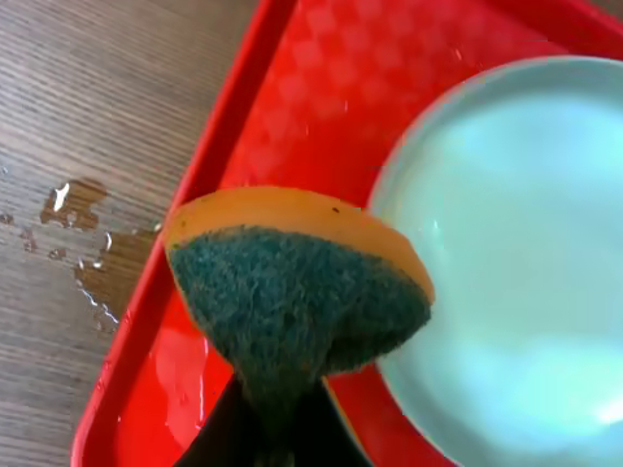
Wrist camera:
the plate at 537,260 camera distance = 20.9 centimeters
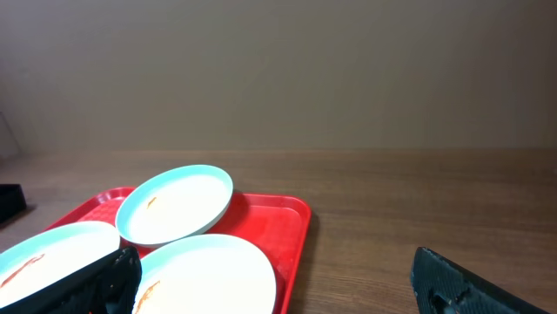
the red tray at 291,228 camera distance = 38.4 centimeters
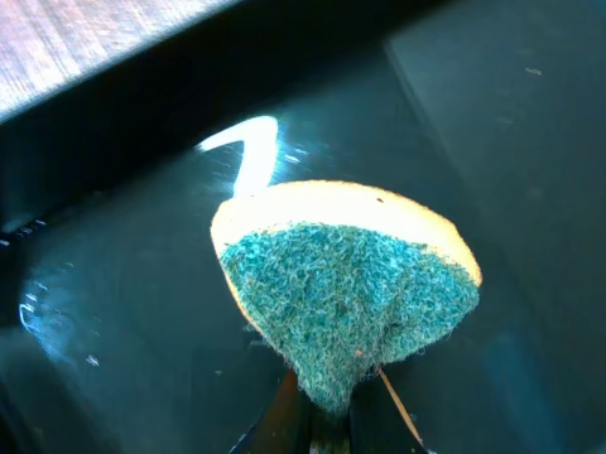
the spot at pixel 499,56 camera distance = 13.5 centimeters
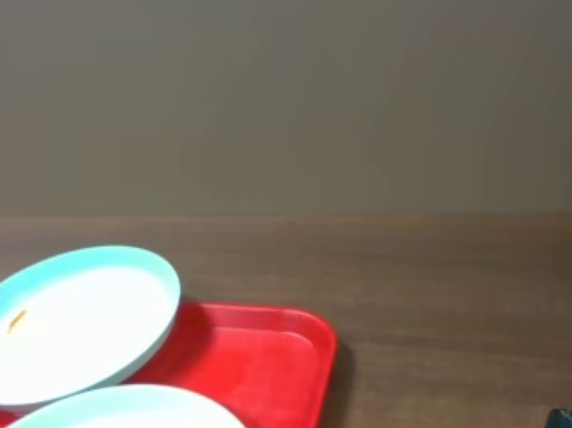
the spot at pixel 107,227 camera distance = 66.3 centimeters
